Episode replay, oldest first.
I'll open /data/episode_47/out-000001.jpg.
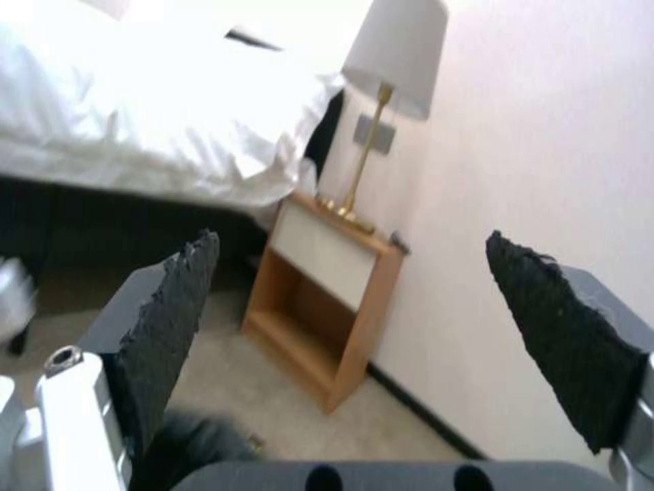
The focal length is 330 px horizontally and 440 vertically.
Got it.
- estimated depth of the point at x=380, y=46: 0.99 m.
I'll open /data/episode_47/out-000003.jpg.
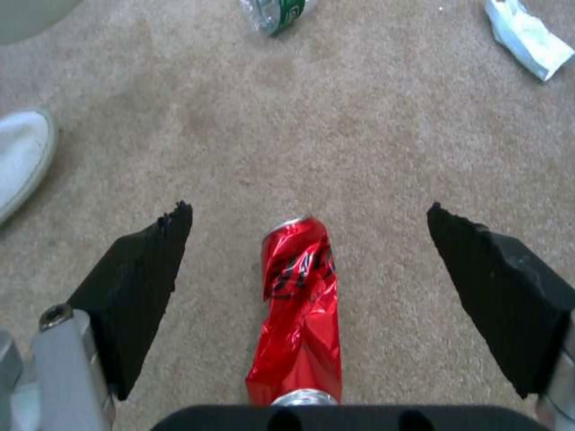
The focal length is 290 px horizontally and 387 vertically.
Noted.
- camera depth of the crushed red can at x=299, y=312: 0.23 m.
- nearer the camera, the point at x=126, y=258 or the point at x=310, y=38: The point at x=126, y=258.
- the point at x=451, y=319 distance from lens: 0.26 m.
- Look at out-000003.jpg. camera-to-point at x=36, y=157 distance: 0.31 m.
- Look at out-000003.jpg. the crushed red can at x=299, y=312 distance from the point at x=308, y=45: 0.32 m.
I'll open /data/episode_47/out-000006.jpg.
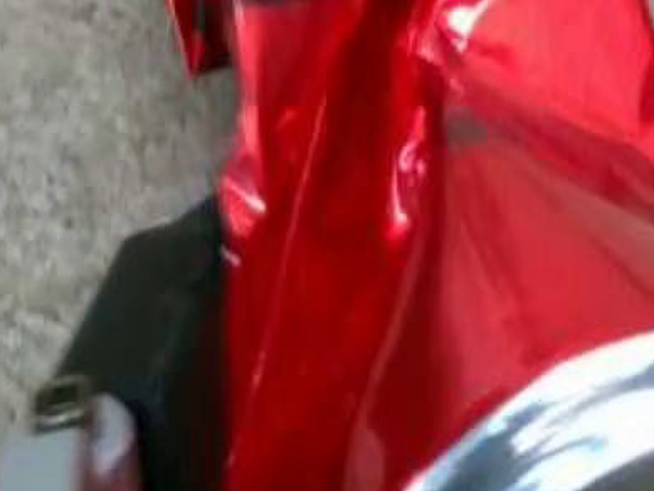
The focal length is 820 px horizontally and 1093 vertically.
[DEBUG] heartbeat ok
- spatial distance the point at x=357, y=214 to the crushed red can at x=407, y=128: 0.01 m.
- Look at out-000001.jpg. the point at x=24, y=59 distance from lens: 0.52 m.
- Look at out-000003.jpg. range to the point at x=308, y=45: 0.43 m.
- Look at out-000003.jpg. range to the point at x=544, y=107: 0.37 m.
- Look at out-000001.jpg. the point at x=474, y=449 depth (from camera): 1.18 m.
